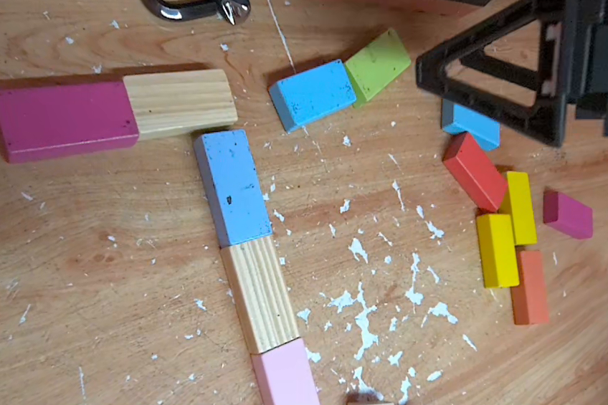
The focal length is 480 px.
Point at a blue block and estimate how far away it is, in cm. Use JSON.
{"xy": [312, 95], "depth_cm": 31.5}
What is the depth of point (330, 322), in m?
0.317
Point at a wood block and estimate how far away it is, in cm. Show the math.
Position in the image: (250, 259)
Endpoints: (235, 302), (286, 287)
Size in pixels = sqrt((286 - 235)^2 + (302 - 287)^2) = 53 px
Actual size: about 3.1 cm
Depth = focal length * actual size / size in pixels = 480 * 3.1 / 53 = 28.1 cm
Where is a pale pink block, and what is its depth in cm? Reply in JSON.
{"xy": [279, 367], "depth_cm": 27.8}
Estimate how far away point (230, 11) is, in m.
0.292
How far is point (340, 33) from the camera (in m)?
0.350
